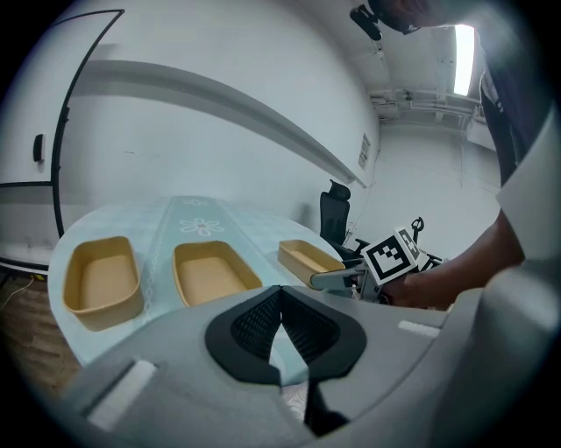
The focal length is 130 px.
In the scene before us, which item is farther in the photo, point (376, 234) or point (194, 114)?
point (376, 234)

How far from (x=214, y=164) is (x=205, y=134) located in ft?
0.73

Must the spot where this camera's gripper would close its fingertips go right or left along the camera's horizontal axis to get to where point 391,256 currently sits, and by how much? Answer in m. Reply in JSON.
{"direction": "right", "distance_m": 0.161}

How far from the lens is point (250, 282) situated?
0.21 m

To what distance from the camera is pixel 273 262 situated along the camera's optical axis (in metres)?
0.33

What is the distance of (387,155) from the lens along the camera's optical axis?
2.15 metres

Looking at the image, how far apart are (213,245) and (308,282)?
0.22 m

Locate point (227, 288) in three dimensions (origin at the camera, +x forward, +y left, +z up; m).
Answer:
(0.198, 0.087, -0.110)

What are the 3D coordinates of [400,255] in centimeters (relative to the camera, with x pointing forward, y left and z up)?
(15.2, -17.8, -5.0)

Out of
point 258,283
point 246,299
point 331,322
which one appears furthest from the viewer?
point 258,283

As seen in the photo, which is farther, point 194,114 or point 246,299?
point 194,114

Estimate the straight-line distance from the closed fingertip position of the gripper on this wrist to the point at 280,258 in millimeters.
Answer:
234

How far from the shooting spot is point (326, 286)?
24.2cm

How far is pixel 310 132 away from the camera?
107.0 centimetres

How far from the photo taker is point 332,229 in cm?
129.8

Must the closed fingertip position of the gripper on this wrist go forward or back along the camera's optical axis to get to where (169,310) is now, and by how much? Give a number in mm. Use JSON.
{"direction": "forward", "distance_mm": 25}

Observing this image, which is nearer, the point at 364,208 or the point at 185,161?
the point at 185,161

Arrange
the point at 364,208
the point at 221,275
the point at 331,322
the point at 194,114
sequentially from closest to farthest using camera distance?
the point at 331,322 → the point at 221,275 → the point at 194,114 → the point at 364,208

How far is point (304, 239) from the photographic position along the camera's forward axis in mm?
575

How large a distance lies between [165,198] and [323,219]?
48.82 inches

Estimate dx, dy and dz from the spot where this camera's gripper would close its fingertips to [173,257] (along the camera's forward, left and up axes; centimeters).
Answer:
(6.7, 17.9, -0.4)

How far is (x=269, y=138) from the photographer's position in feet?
3.34

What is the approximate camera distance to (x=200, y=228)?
402mm

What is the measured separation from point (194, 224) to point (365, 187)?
2.99 metres

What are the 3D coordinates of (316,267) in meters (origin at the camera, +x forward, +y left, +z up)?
(0.356, -0.105, -0.129)

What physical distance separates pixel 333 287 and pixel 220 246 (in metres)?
0.25

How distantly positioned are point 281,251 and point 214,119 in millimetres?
978
